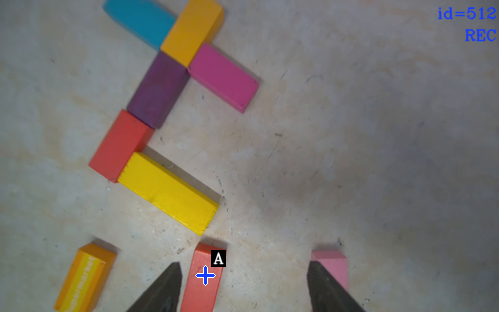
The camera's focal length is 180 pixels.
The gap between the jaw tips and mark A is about 89 mm.
